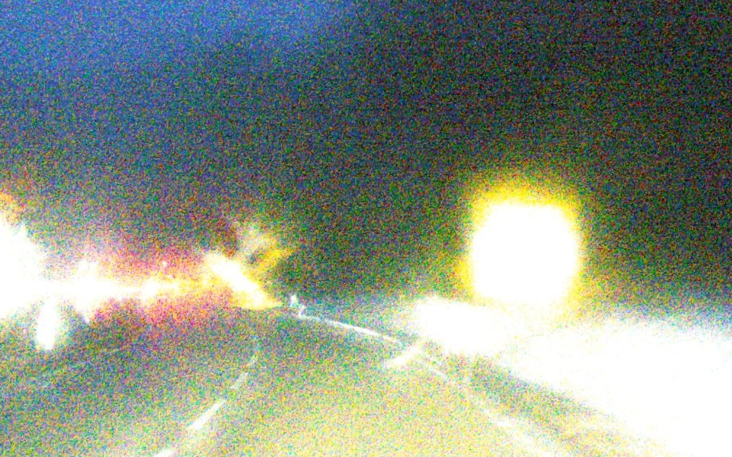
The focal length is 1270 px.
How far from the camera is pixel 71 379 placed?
27780mm

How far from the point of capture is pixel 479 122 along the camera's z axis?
27133 millimetres

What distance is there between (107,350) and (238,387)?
10.8 m

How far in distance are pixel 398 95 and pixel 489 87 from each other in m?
1.94

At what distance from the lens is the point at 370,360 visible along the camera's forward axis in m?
27.1

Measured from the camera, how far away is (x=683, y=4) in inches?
955

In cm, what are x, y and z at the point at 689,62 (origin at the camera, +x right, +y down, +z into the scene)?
(650, -318, 2549)

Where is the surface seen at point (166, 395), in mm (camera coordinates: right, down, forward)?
(-2926, 2341, 18556)

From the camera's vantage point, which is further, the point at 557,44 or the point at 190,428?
the point at 557,44

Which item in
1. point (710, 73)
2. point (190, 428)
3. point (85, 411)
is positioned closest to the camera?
point (190, 428)

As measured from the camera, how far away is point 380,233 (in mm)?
27088

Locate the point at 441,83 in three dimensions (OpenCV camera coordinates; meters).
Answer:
(1.61, -2.94, 27.11)

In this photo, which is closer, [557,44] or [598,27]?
[557,44]

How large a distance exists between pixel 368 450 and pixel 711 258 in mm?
14080

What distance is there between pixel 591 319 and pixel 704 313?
6.43m

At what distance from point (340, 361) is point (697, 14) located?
10163mm

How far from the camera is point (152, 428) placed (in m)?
14.4

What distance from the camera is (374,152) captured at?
27.2 m

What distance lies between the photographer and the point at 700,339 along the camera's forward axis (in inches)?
696

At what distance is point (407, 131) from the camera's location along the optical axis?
27037mm

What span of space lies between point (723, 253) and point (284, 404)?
11362 millimetres

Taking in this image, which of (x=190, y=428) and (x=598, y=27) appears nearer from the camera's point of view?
(x=190, y=428)

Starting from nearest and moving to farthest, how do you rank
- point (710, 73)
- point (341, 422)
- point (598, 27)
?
point (341, 422)
point (710, 73)
point (598, 27)
